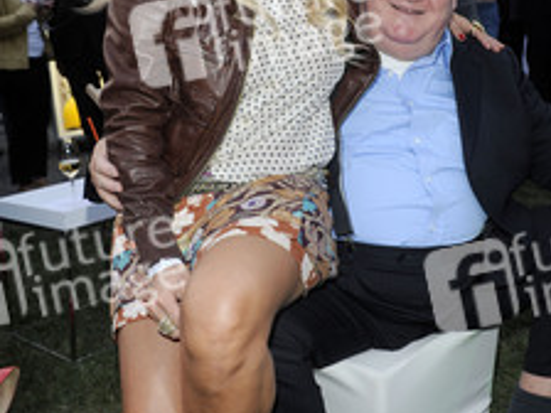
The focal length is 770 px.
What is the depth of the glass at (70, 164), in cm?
240.0
